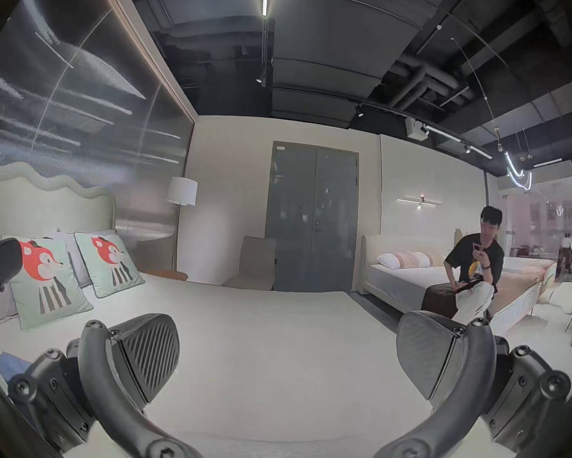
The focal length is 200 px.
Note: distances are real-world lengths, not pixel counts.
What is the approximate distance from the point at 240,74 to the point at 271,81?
4.248 ft

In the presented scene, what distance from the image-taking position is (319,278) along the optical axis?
3.02 meters

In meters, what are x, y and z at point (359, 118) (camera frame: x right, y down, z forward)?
(1.328, -1.993, 3.075)

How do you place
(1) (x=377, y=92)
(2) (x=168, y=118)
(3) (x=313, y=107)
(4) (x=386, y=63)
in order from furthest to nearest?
1. (1) (x=377, y=92)
2. (3) (x=313, y=107)
3. (2) (x=168, y=118)
4. (4) (x=386, y=63)

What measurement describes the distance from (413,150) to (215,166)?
11.940 ft

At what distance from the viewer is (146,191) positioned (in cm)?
187.4

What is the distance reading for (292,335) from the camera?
774 mm

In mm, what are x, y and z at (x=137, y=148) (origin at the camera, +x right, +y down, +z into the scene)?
(-1547, -802, 1566)

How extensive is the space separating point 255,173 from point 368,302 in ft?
8.31

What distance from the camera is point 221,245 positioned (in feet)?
9.36

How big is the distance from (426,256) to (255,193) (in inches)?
112.07

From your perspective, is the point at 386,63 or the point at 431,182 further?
the point at 431,182

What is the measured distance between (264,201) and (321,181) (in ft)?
3.10

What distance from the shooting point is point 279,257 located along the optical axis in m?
2.95

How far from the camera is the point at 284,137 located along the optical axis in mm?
2956

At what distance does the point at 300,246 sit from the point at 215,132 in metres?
2.30

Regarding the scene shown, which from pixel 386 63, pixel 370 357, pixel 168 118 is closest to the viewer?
pixel 370 357

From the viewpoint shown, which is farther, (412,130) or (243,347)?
(412,130)

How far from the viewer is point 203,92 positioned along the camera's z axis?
9.386 feet

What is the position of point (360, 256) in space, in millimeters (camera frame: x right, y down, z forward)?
(1196, 458, 3021)

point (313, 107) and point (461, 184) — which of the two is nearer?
point (313, 107)

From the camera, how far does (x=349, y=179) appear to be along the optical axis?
3.04m

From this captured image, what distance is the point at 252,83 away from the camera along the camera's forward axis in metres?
2.91
